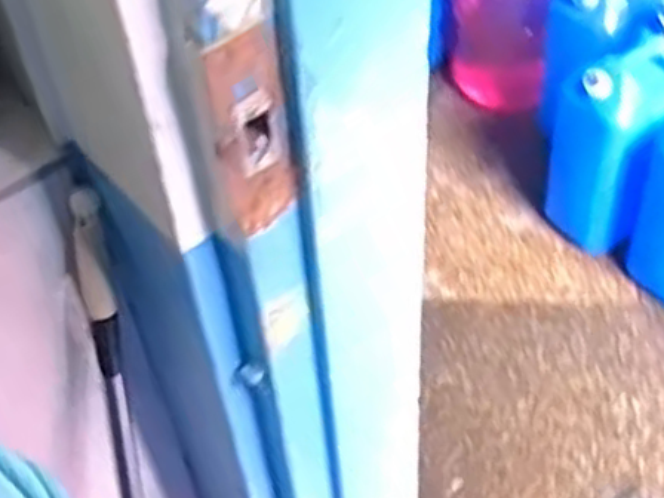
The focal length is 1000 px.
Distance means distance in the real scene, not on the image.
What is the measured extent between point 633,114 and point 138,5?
4.429 feet

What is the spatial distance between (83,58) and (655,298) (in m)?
1.398

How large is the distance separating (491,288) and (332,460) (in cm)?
107.9

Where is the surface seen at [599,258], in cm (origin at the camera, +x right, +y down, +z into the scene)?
(52.4, 1.9, 192.8)

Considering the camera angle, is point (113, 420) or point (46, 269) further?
point (113, 420)

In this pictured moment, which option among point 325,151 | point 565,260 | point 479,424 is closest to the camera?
point 325,151

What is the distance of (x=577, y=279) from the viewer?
188.8cm

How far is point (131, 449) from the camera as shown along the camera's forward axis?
85.9 cm

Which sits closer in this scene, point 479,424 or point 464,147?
point 479,424

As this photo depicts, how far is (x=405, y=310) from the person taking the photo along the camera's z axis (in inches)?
30.94

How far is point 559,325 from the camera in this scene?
5.961 ft

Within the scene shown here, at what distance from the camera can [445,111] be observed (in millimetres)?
2154

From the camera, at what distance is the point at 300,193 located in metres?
0.601

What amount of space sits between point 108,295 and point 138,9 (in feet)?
1.144

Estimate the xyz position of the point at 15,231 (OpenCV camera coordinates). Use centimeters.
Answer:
(-21.9, -1.2, 70.1)

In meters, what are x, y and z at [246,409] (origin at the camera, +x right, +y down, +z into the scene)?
(-0.066, 0.126, 0.782)

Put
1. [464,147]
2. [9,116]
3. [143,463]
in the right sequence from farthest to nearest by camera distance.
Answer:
[464,147]
[143,463]
[9,116]

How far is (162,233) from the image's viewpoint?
769 mm

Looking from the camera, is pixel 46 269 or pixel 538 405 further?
pixel 538 405

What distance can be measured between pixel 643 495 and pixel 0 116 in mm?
1284

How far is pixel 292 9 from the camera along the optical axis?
51.0 centimetres

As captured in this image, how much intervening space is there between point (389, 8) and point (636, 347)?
1.371m

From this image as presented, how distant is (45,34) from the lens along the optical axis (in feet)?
2.194
